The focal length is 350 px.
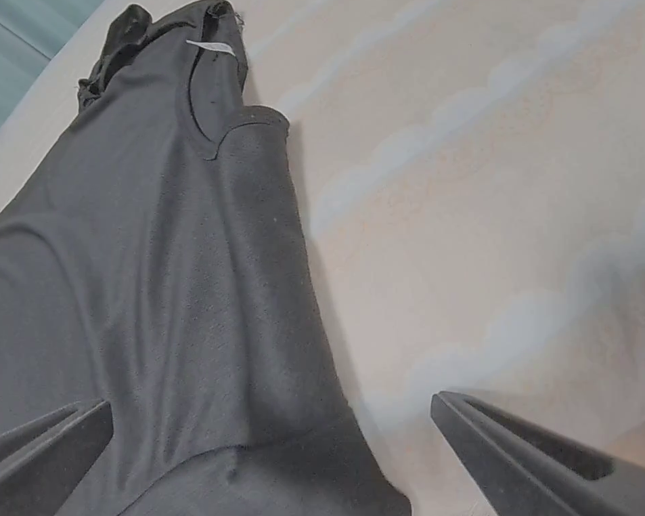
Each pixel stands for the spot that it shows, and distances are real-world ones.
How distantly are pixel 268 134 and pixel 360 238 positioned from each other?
66 millimetres

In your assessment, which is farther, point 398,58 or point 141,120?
point 141,120

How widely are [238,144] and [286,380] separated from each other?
0.102 meters

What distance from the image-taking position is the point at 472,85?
133 millimetres

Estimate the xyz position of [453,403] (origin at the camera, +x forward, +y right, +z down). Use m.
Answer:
(0.088, 0.035, 0.038)

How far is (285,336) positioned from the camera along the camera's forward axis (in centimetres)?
12.3

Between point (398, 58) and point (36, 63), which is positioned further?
point (36, 63)

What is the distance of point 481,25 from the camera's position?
0.462ft

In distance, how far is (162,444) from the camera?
132 millimetres

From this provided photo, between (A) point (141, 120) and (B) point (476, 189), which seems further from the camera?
(A) point (141, 120)

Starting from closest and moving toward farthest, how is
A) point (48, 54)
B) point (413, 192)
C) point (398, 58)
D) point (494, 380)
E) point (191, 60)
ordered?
point (494, 380) → point (413, 192) → point (398, 58) → point (191, 60) → point (48, 54)

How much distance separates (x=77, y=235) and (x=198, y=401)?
0.654 feet

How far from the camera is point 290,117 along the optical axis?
0.176 m

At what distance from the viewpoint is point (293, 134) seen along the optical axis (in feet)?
0.560

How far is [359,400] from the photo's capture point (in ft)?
0.383

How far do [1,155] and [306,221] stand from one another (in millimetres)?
1083

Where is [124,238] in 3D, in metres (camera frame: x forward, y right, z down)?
(0.206, -0.128, -0.011)

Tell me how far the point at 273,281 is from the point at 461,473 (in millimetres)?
90

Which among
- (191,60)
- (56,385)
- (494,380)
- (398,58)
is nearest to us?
(494,380)

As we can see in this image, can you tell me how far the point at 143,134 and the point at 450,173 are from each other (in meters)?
0.231

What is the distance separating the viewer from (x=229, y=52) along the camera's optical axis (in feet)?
0.705

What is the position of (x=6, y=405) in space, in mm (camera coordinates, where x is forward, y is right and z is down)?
(221, -270, 139)

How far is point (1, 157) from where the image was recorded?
0.687 meters
